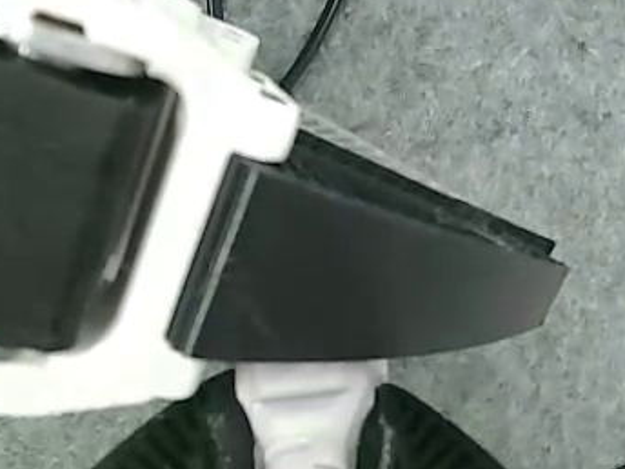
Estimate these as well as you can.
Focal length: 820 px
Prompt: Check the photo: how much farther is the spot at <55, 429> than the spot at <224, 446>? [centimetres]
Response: 16.5 centimeters farther.

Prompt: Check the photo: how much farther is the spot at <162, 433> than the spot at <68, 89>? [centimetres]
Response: 2.1 centimeters farther.

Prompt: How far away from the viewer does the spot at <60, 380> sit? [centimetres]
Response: Around 10.8 centimeters.

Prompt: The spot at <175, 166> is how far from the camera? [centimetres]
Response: It's about 10.1 centimeters away.

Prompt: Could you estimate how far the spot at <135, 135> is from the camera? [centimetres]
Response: 9.4 centimeters or so.

